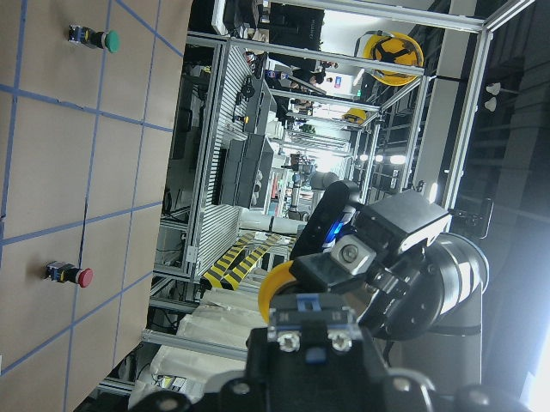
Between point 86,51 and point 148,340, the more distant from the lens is point 148,340.
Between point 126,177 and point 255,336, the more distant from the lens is point 126,177.
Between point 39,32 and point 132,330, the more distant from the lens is point 132,330.
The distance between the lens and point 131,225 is 1118 mm.
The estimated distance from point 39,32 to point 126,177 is 453 mm.
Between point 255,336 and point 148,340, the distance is 1383 mm.
